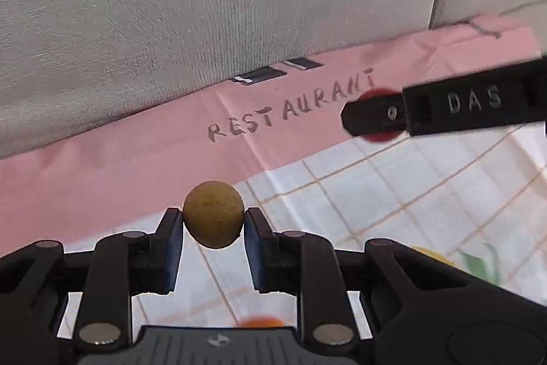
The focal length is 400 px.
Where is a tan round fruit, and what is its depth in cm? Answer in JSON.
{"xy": [212, 216], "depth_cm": 13.7}
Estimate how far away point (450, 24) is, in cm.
46.1
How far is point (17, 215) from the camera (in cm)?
25.3
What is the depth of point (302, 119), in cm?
31.6
